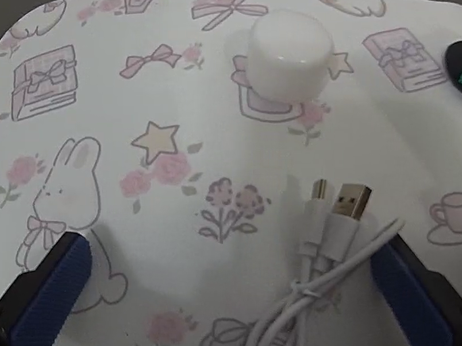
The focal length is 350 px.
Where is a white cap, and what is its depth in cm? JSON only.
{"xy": [291, 46], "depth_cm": 13.0}
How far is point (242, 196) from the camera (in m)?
0.12
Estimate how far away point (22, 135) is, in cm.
13.7
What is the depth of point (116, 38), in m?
0.17
